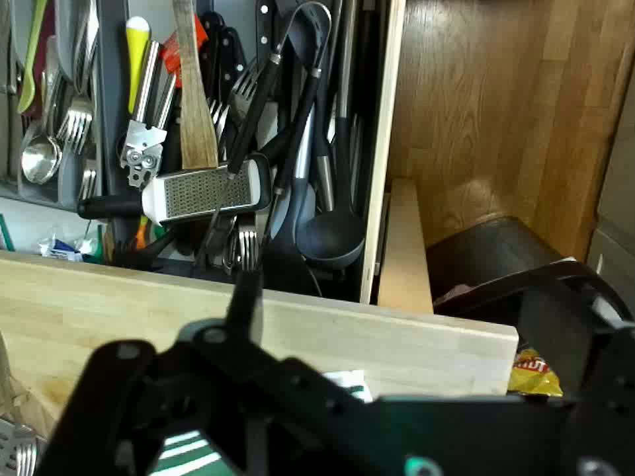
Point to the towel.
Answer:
(188, 457)

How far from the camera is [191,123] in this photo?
0.580m

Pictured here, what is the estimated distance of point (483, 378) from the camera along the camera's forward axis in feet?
1.513

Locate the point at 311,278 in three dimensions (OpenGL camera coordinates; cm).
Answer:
(-0.8, -4.7, -55.6)

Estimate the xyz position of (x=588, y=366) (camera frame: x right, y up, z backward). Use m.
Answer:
(0.069, -0.033, -0.127)

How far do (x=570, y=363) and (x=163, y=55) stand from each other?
0.571 m

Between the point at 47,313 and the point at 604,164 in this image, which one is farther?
the point at 604,164

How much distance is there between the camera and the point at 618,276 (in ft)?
3.713

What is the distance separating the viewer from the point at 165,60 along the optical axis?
22.64 inches

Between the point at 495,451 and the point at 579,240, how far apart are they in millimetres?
1379

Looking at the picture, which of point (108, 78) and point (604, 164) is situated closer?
point (108, 78)

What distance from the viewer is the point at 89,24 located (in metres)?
0.552

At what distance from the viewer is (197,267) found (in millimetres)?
635

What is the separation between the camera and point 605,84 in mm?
1186

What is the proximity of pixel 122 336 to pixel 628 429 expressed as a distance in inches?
20.20

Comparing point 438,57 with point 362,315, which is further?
point 438,57

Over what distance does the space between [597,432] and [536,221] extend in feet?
4.388

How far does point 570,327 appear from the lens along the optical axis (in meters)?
0.134
